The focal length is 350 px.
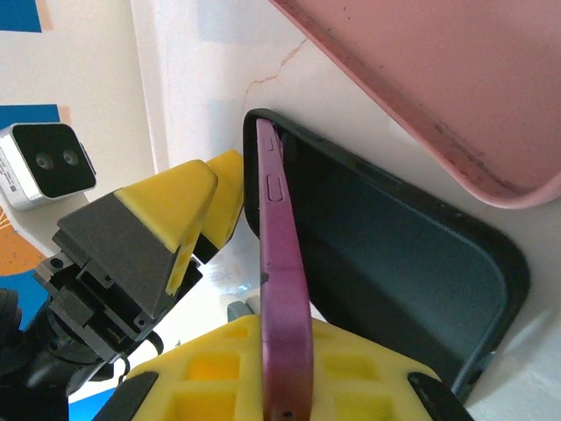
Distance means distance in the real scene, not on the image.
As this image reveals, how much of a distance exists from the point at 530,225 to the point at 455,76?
0.042 meters

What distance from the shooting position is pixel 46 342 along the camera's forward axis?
0.203 m

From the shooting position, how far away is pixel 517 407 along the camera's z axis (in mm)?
91

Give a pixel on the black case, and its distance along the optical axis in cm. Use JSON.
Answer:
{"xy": [394, 263], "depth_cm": 11.1}

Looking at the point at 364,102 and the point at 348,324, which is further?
the point at 348,324

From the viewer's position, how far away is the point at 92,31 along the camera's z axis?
57.0 cm

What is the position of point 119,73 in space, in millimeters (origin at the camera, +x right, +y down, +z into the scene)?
(-279, -241, 599)

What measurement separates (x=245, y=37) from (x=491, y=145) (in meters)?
0.157

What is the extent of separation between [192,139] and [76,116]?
0.366 metres

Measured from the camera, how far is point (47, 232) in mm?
186

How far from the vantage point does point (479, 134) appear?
0.286 ft

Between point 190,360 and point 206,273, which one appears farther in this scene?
point 206,273

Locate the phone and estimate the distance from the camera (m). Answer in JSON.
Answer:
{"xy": [275, 218], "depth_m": 0.079}

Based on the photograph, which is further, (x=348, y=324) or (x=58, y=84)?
(x=58, y=84)

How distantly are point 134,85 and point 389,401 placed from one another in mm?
671

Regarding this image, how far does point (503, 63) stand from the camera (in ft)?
0.259

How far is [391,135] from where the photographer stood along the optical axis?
115mm

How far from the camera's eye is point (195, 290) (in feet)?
1.475

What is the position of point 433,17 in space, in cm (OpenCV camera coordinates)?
(4.2, -5.2, 9.2)
